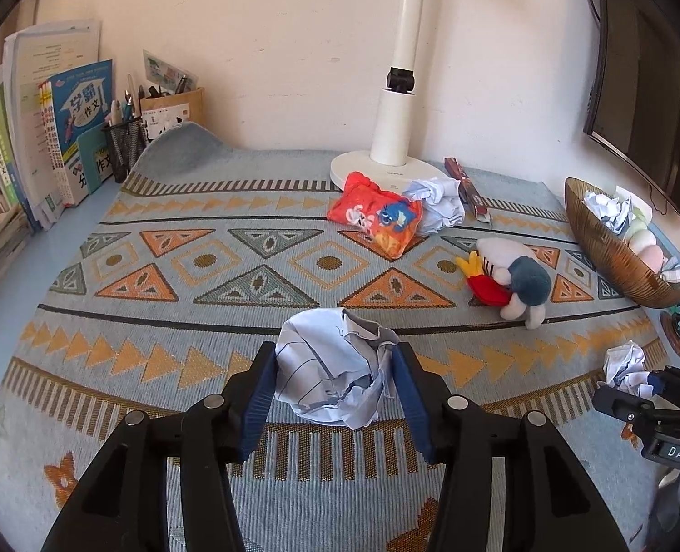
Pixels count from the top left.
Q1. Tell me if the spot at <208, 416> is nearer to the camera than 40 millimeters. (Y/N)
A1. N

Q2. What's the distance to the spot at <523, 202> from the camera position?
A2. About 362 millimeters

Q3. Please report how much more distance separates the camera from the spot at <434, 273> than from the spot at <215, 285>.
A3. About 30 millimeters

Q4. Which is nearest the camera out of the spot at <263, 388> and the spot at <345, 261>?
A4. The spot at <263, 388>

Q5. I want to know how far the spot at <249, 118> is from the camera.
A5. About 354 millimeters

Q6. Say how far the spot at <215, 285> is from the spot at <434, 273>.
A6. About 168 millimeters

